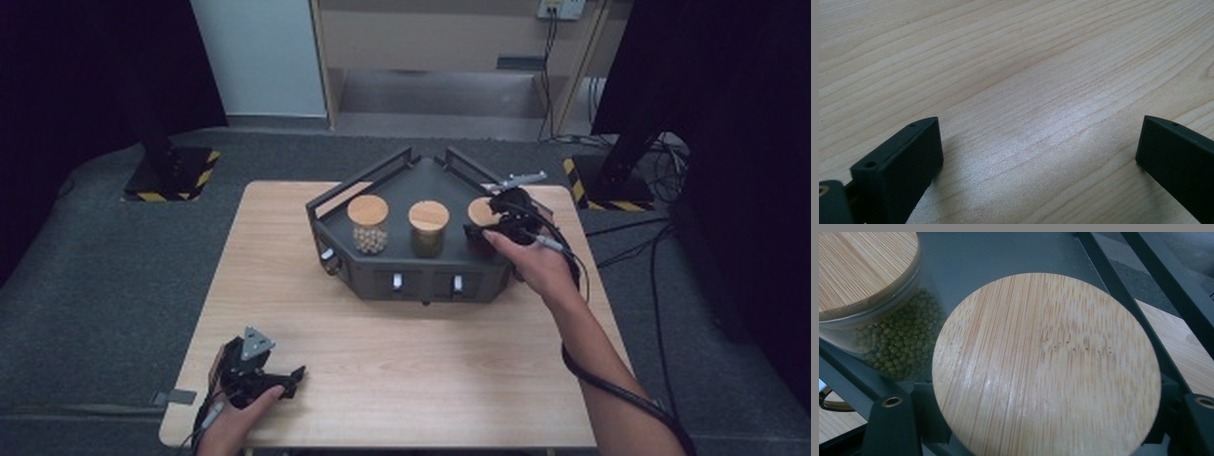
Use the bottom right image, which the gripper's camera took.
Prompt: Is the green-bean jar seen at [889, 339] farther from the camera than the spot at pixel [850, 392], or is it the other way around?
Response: spot at pixel [850, 392]

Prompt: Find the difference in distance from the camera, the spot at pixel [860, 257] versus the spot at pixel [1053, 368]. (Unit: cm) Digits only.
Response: 2.4

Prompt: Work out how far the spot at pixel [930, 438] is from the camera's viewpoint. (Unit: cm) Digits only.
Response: 8.1

